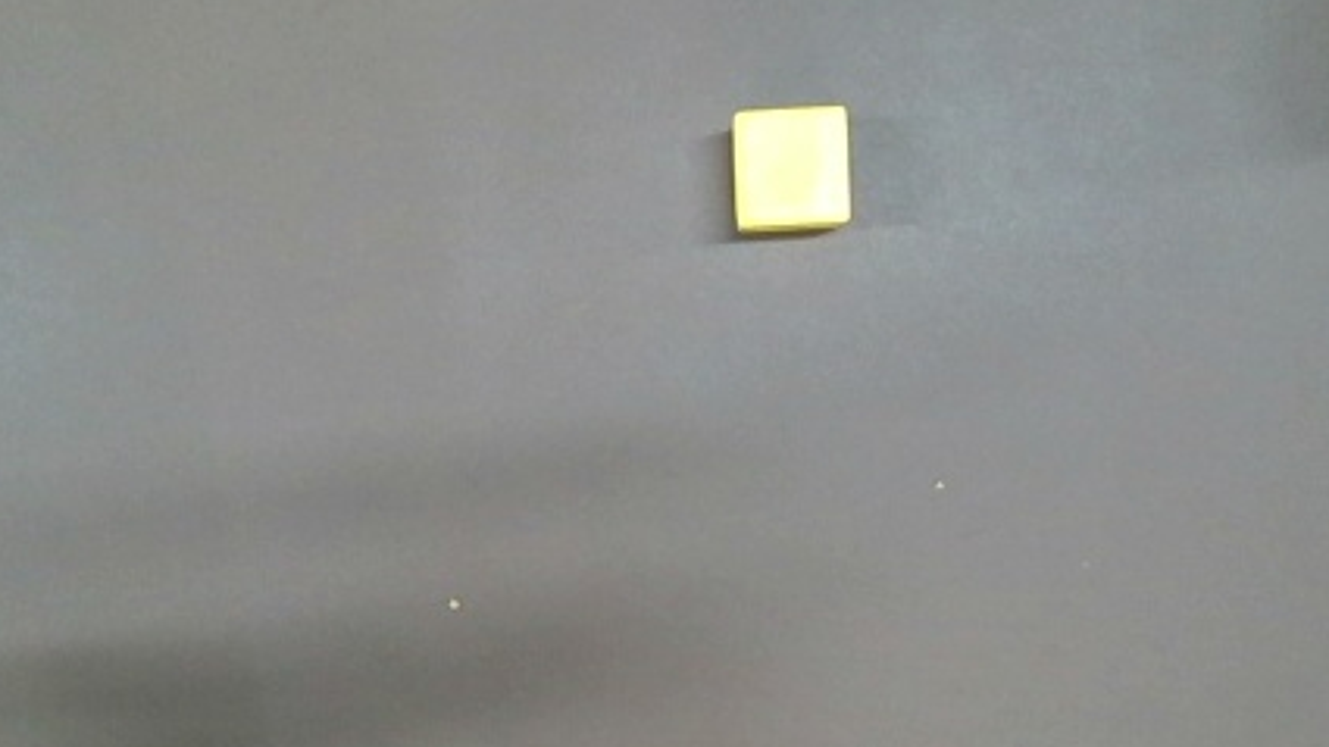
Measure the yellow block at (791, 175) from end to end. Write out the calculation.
True size ≈ 5.0 cm
Opposite edges: (788, 111), (794, 230)
Size in the image = √((794 − 788)² + (230 − 111)²) = 119 px
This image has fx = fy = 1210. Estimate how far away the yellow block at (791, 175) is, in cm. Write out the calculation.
Distance from the camera = focal length × true size ÷ size in the image = 1210 × 5.0 ÷ 119 = 50.8 cm
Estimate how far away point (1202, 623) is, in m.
0.579
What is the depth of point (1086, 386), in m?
0.566
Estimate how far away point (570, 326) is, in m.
0.572
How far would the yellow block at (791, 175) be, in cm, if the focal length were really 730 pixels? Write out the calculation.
Distance from the camera = focal length × true size ÷ size in the image = 730 × 5.0 ÷ 119 = 30.7 cm
